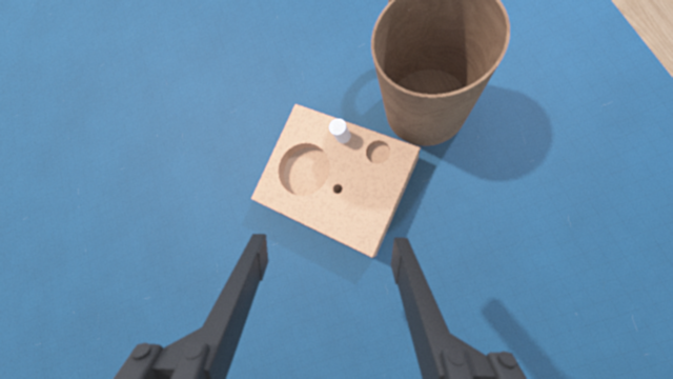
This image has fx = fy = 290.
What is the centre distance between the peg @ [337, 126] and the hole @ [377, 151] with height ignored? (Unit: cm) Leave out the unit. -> 4
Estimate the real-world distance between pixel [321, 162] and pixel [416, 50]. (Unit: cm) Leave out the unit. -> 13
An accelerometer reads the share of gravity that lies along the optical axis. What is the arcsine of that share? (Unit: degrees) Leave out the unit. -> 73
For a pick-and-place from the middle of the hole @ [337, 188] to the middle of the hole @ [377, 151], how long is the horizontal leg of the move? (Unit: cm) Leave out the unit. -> 5
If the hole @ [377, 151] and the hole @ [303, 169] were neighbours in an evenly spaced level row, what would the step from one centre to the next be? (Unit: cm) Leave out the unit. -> 7
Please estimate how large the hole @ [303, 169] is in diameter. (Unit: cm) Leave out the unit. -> 5
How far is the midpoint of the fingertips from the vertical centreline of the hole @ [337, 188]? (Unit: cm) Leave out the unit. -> 5
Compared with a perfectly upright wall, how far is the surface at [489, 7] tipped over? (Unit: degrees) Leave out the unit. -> 2
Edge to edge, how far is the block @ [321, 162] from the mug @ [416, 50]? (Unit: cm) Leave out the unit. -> 1
